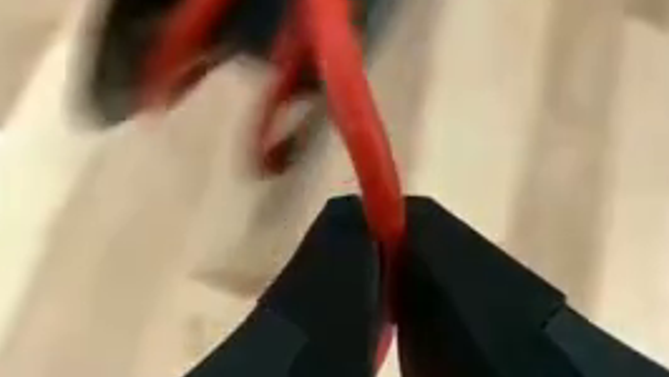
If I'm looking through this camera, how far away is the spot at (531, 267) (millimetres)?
370
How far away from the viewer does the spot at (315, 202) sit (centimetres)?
35
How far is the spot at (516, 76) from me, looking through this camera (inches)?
16
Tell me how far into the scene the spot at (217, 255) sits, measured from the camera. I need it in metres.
0.33
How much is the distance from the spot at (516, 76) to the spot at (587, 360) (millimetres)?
356
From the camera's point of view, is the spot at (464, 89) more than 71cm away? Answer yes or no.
no
